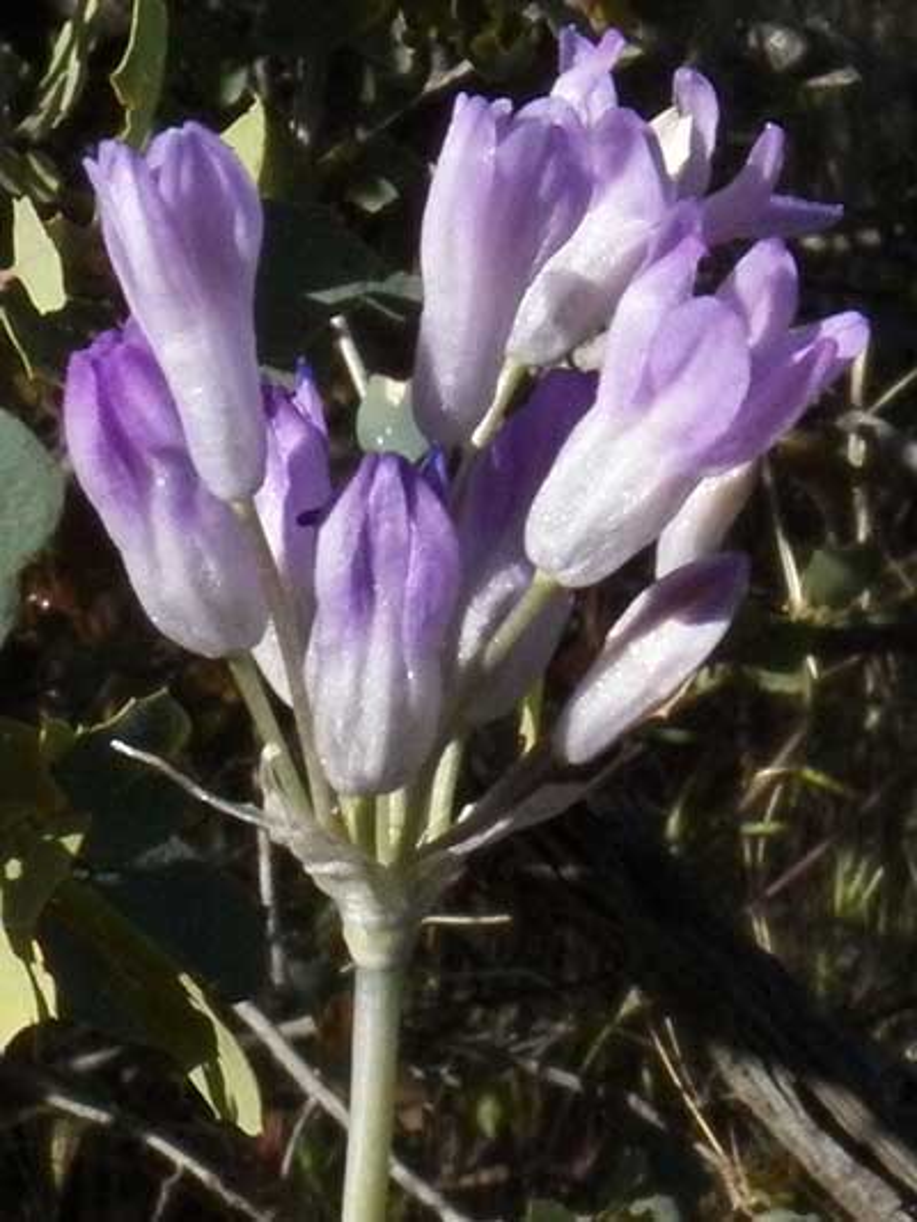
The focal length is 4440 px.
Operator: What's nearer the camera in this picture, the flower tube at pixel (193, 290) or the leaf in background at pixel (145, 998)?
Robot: The flower tube.
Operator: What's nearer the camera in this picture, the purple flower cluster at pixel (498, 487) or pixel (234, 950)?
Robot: The purple flower cluster at pixel (498, 487).
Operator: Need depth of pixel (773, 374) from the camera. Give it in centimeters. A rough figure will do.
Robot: 20 cm.
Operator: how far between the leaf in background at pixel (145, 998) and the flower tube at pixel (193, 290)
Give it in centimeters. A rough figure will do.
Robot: 5 cm.
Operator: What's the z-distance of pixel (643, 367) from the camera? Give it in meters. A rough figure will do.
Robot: 0.21 m.
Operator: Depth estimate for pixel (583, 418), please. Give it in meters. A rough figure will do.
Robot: 0.21 m.
